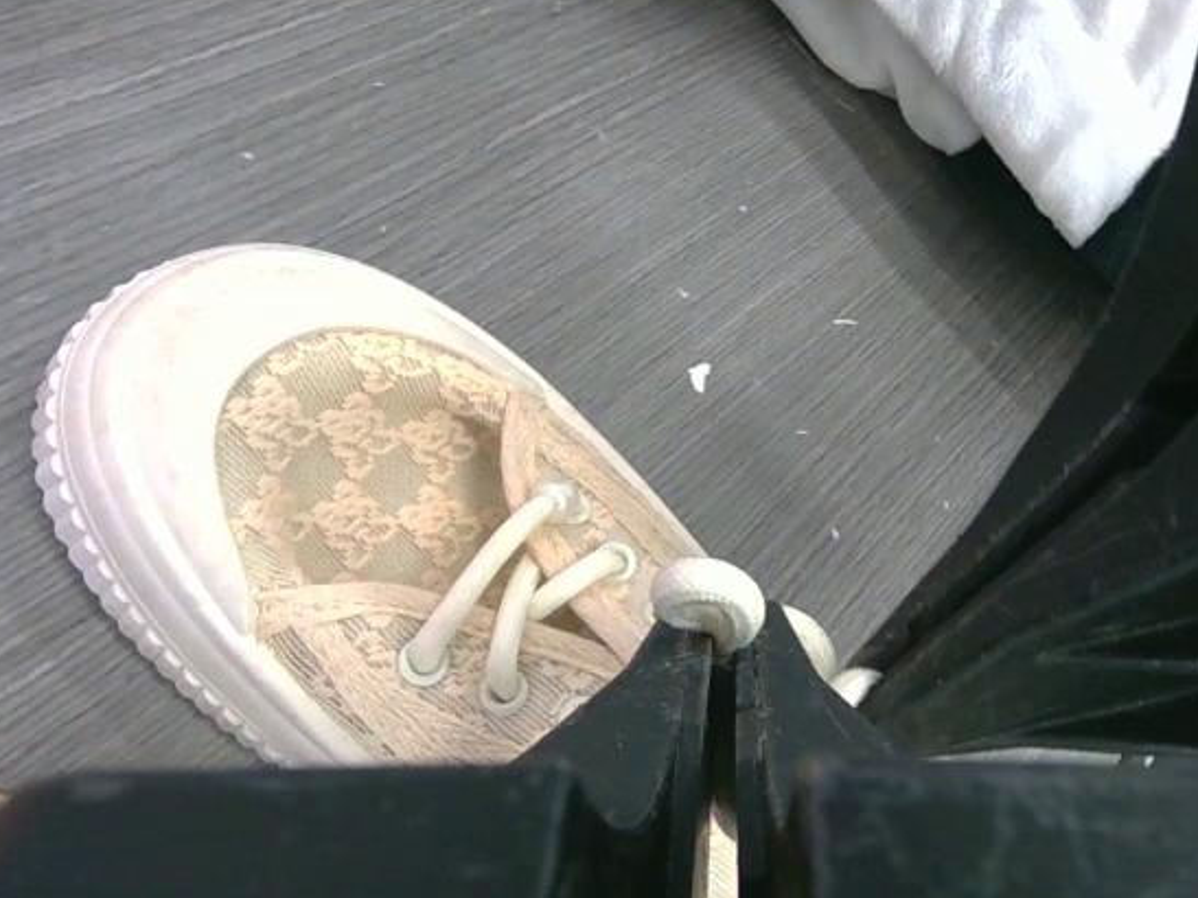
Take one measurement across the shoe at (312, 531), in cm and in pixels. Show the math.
Actual size ≈ 9.0 cm
Opposite edges: (167, 677), (500, 344)
Size in the image = √((500 − 167)² + (677 − 344)²) = 471 px
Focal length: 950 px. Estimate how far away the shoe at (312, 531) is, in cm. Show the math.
Distance from the camera = focal length × actual size ÷ size in the image = 950 × 9.0 ÷ 471 = 18.2 cm
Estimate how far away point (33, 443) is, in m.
0.17
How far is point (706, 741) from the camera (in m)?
0.10
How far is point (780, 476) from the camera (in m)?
0.29
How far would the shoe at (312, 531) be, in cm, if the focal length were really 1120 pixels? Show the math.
Distance from the camera = focal length × actual size ÷ size in the image = 1120 × 9.0 ÷ 471 = 21.4 cm
